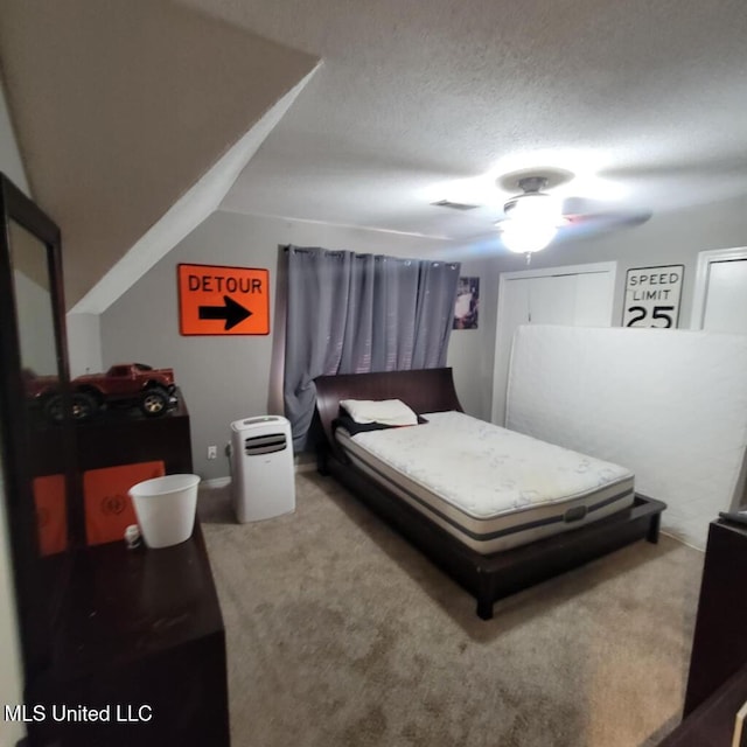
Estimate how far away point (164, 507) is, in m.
1.294
